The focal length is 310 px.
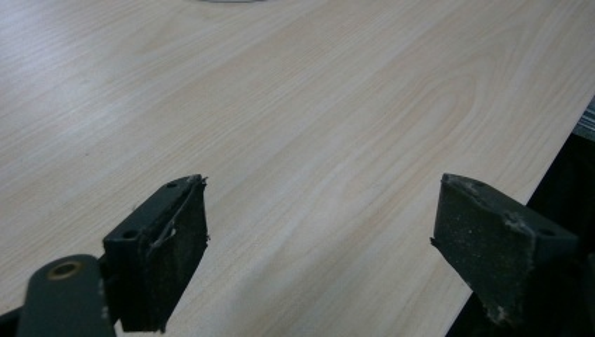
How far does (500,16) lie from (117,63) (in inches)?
11.42

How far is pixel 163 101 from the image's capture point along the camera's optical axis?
7.34 inches

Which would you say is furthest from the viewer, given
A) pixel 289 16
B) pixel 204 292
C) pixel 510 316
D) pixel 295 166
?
pixel 289 16

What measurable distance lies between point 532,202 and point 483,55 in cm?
11.5

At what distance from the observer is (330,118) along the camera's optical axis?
17.9 centimetres

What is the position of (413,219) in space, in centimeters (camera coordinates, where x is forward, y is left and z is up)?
(14.4, -5.5, -2.4)

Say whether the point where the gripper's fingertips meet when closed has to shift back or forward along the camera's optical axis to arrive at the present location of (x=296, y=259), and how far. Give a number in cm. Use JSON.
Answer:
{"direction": "forward", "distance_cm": 2.0}

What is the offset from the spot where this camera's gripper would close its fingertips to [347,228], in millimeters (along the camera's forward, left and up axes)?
(28, -14, -20)

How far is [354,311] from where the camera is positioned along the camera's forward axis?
122mm

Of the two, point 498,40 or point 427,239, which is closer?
point 427,239

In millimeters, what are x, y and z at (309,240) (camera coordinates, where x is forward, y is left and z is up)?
(138, -5, -33)

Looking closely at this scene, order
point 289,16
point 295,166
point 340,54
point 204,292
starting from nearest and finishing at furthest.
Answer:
point 204,292, point 295,166, point 340,54, point 289,16

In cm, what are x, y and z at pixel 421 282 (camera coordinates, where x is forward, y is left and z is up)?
(12.8, -5.2, -4.8)

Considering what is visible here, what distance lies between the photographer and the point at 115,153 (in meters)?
0.17

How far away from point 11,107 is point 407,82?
0.25 meters

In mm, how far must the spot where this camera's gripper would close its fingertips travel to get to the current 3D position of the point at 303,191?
40

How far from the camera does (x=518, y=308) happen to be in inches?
2.51

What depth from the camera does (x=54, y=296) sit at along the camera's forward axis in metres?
0.05

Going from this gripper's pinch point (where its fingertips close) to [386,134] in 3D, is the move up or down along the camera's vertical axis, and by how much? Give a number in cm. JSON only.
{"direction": "up", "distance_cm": 2.7}

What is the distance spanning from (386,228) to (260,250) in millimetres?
59

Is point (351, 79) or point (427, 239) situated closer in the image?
point (427, 239)

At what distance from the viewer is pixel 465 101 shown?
188 millimetres

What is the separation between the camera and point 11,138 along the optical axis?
17.1 cm

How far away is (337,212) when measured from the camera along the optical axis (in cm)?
14.6

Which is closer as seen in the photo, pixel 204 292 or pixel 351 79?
pixel 204 292

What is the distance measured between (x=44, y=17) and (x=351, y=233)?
11.21 inches

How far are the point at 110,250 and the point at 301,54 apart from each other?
18.3 centimetres
